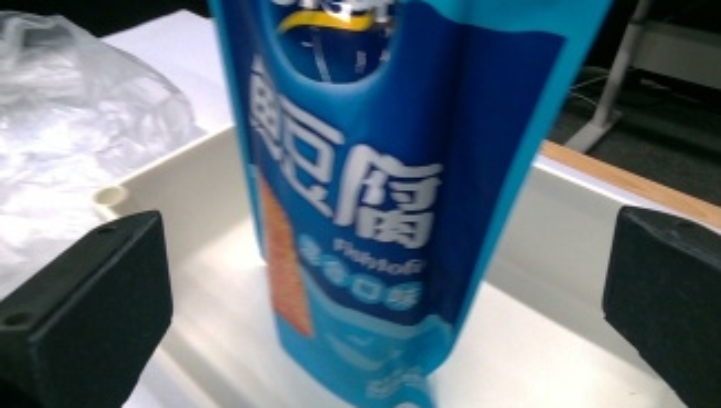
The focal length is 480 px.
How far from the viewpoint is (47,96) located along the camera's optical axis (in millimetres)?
464

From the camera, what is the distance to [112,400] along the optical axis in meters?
0.070

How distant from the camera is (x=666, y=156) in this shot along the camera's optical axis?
1.476 m

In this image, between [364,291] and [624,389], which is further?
[624,389]

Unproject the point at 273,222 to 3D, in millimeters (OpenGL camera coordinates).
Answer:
(-40, -9, -224)

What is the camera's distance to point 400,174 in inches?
6.17

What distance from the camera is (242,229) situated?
0.358 meters

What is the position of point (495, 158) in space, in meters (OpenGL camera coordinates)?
(0.041, 0.014, -0.147)

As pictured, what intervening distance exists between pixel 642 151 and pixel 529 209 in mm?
1422

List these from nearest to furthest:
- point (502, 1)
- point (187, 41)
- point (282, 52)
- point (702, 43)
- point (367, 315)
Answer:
point (502, 1) < point (282, 52) < point (367, 315) < point (187, 41) < point (702, 43)

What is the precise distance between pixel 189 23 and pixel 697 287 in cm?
71.2

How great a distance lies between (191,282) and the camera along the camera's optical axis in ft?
1.050

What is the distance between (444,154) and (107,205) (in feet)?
0.648

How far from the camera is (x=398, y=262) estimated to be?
180 millimetres

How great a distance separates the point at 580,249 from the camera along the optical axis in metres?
0.292

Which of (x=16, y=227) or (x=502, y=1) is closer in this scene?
(x=502, y=1)

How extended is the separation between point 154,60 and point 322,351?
477mm

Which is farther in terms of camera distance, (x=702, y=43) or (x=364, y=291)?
(x=702, y=43)

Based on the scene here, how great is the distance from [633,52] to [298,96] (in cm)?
158.4

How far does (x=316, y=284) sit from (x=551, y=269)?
0.562 ft

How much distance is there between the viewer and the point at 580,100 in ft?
5.527

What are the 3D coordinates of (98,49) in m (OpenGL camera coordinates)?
(-0.225, 0.133, -0.402)

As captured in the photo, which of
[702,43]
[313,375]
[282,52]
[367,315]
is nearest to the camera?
[282,52]
